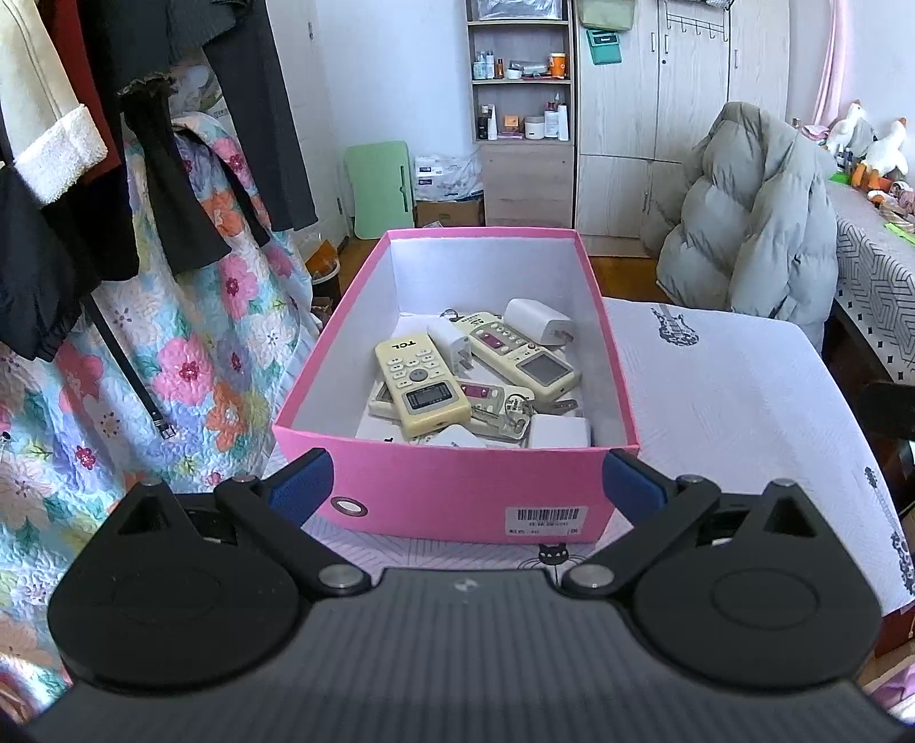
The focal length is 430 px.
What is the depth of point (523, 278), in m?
0.459
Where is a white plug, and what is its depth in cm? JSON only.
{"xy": [532, 318], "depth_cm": 42.0}
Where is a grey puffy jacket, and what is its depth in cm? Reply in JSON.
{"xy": [738, 233], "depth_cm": 86.2}
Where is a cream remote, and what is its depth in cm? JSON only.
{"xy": [427, 395], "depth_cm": 34.8}
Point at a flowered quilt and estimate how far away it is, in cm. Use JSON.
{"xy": [217, 342], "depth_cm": 92.8}
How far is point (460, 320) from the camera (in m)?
0.459
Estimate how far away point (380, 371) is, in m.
0.424
